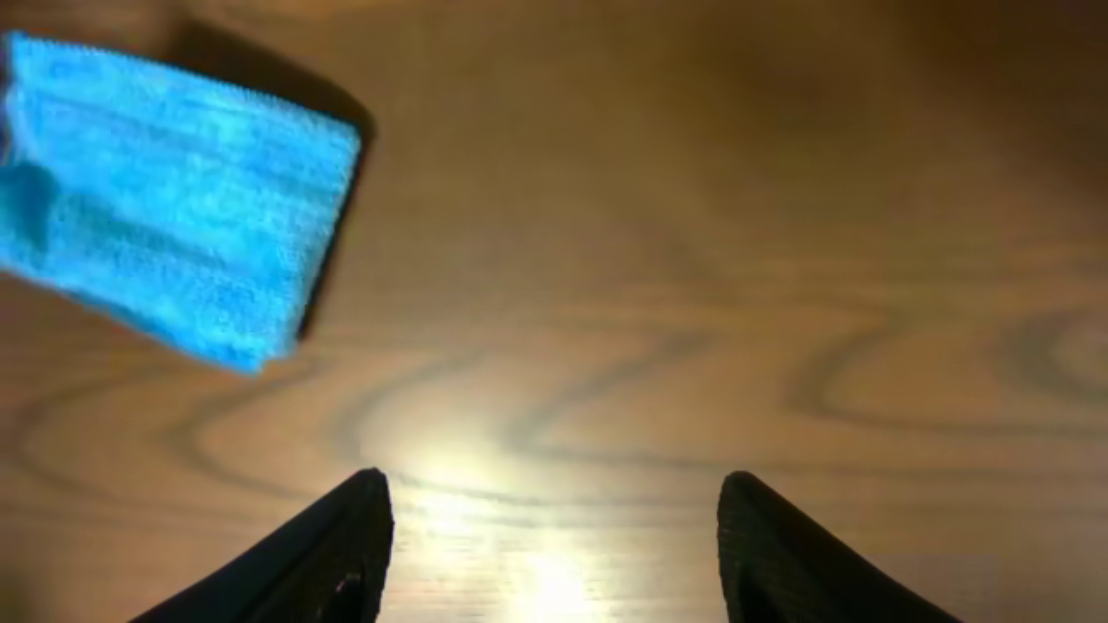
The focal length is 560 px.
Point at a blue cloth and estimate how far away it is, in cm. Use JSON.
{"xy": [175, 175], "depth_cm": 25.6}
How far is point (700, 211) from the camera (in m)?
0.266
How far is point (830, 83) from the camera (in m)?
0.256
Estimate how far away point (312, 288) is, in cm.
29.5
